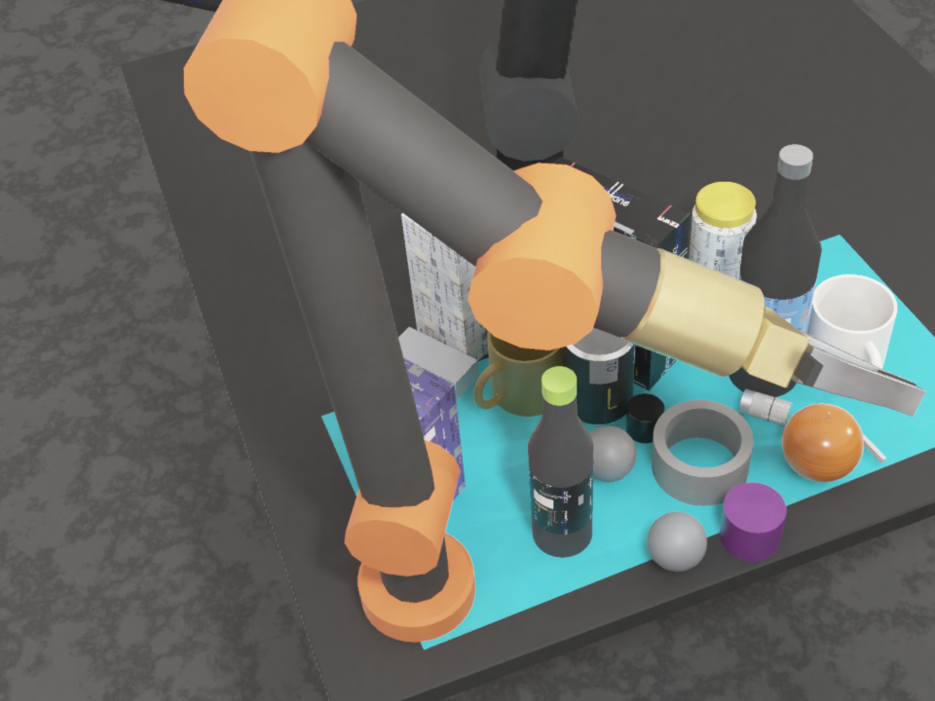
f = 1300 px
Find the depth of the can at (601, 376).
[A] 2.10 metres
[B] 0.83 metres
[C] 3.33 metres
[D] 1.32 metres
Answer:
D
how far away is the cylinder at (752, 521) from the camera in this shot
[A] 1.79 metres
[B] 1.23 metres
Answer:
B
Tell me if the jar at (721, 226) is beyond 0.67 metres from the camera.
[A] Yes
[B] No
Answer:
A
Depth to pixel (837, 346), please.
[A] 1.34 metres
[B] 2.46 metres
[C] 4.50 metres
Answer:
A
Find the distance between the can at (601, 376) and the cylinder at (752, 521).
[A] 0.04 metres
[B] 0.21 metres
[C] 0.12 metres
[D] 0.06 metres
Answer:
B
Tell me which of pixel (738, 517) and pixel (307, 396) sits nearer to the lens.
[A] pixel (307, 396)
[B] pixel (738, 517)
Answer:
B
